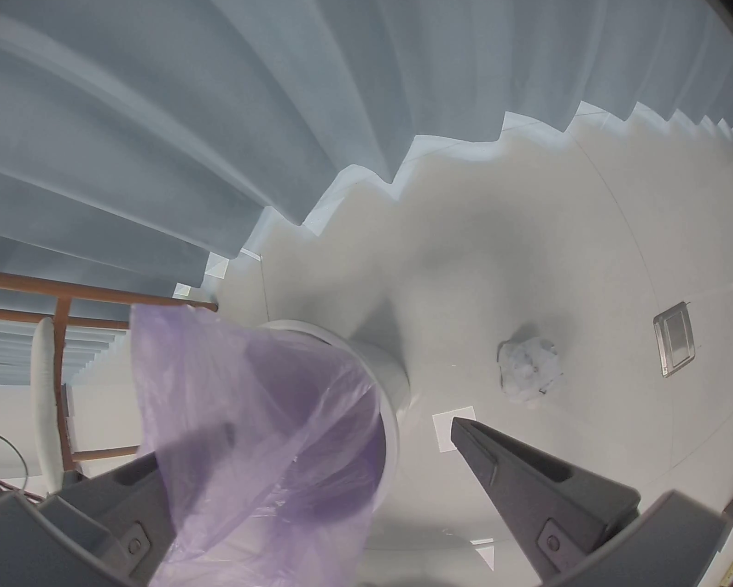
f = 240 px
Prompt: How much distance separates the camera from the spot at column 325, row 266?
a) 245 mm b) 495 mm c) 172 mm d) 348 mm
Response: b

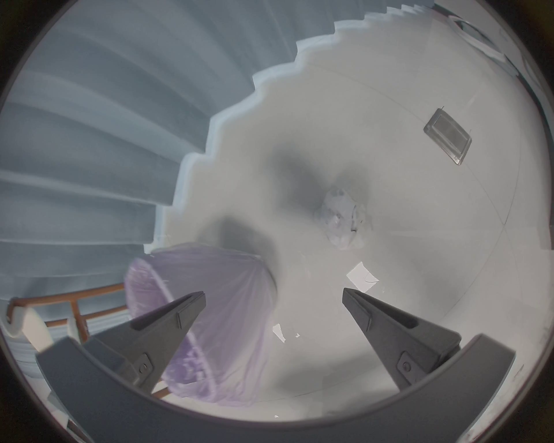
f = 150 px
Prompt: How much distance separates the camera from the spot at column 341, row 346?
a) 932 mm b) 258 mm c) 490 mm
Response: b

